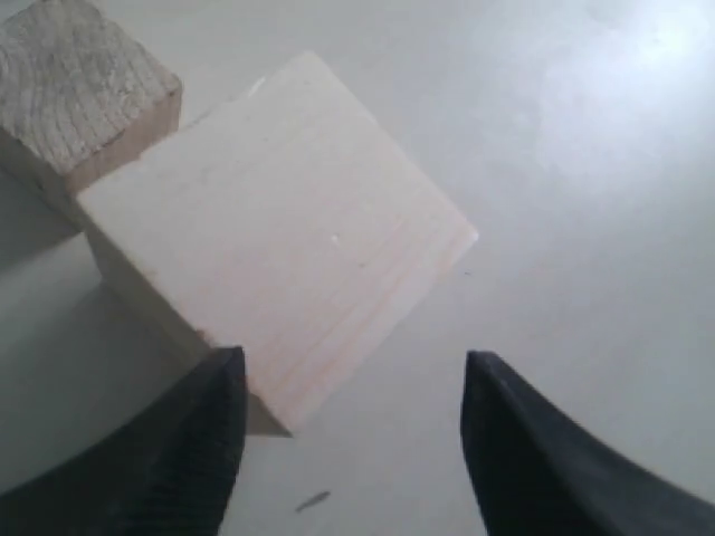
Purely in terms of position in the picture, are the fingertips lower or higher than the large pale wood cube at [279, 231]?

Lower

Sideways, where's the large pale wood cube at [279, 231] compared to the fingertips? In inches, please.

0.8in left

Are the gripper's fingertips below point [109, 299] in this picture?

Yes

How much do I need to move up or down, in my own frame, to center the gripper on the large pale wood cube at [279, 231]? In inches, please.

1.0in up

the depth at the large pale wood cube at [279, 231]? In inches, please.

Approximately 5.6in

